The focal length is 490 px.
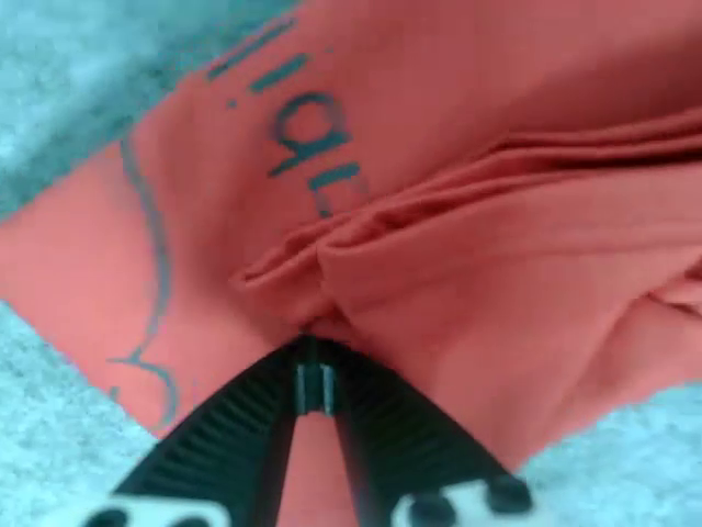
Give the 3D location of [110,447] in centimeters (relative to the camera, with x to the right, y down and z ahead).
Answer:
(-8.4, 6.4, 17.5)

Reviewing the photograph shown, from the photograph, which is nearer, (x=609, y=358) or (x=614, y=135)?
(x=614, y=135)

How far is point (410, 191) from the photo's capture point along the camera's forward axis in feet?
0.378

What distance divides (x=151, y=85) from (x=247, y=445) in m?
0.087

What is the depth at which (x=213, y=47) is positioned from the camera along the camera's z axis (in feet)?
0.380

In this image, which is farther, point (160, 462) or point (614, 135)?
point (614, 135)

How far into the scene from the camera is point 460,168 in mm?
113

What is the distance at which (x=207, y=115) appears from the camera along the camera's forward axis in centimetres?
11.5

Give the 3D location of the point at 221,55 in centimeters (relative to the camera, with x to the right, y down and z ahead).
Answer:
(-2.9, -4.8, 11.5)

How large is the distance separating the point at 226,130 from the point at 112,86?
0.102 ft

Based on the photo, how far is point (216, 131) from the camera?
11.6cm

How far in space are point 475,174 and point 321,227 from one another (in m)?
0.038

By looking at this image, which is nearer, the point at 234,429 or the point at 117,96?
the point at 234,429

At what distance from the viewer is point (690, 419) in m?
0.162

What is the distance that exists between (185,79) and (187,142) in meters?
0.015

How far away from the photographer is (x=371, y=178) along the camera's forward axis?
0.382 feet

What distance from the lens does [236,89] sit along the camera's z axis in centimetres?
11.3
